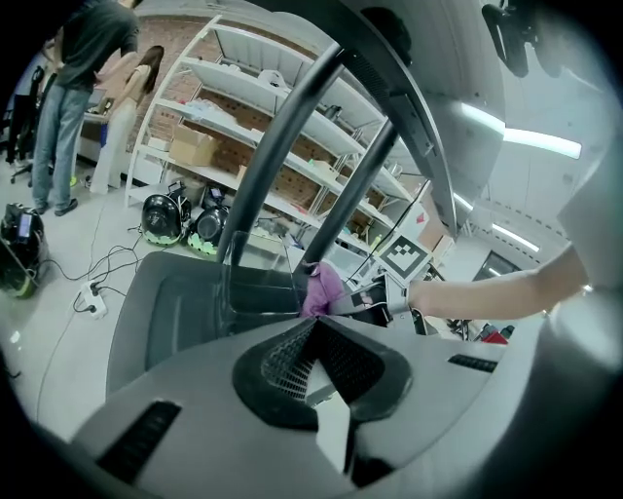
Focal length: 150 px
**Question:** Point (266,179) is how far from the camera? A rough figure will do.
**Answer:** 22 centimetres

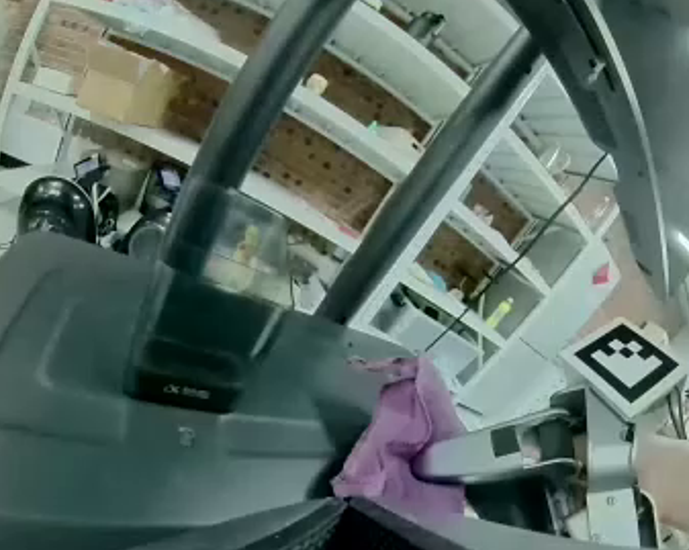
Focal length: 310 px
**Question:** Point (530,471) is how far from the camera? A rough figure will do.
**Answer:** 15 centimetres

